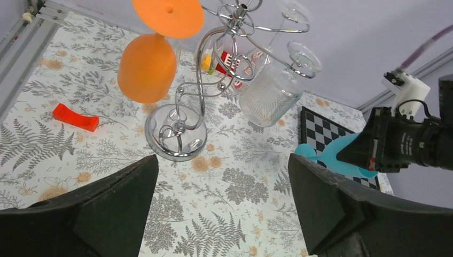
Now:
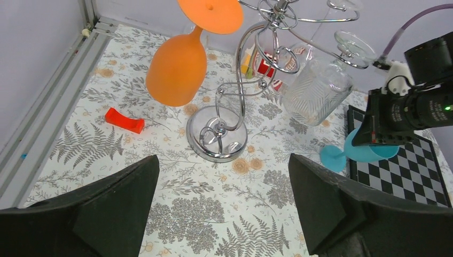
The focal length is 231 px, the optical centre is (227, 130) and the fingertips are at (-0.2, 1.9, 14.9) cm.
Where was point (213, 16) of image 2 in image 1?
[172, 20]
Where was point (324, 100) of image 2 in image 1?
[276, 104]
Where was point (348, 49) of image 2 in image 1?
[298, 60]
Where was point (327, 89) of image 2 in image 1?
[280, 94]
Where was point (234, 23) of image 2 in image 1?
[193, 29]
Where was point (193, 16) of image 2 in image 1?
[150, 19]
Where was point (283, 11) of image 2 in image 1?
[241, 18]
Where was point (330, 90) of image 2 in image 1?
[282, 95]
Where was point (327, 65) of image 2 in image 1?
[280, 71]
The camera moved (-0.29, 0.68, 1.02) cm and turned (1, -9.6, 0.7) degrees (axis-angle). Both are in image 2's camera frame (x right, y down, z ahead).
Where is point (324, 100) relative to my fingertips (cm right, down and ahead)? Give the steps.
Same point in image 1: (276, 104)
Lens distortion: small
Without the rotation = (276, 104) rotated by (-1, 9.6, -0.7) degrees = (318, 106)
Parallax in x = 318 - 324 = -6 px, too small to triangulate
Depth ≈ 30.3 cm
Right of the camera = (x - centre x) · depth / focal length = (324 - 227) · 30.3 / 231 = 12.7 cm
Down from the camera = (y - centre y) · depth / focal length = (100 - 130) · 30.3 / 231 = -3.9 cm
Offset = (right, down, depth) - fingertips = (12.7, -3.9, 30.3) - (-0.2, 1.9, 14.9) = (12.9, -5.8, 15.4) cm
If I closed now, would that point be between the fingertips? no
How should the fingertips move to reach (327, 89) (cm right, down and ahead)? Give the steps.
Same point in image 1: (280, 94)
Lens distortion: small
Without the rotation = (280, 94) rotated by (-1, 9.6, -0.7) degrees = (322, 95)
Parallax in y = 95 - 89 = 6 px, too small to triangulate
Depth ≈ 29.0 cm
Right of the camera ≈ 12.7 cm
Down from the camera ≈ -5.3 cm
Offset = (right, down, depth) - fingertips = (12.7, -5.3, 29.0) - (-0.2, 1.9, 14.9) = (12.9, -7.2, 14.1) cm
If I closed now, would that point be between the fingertips? no
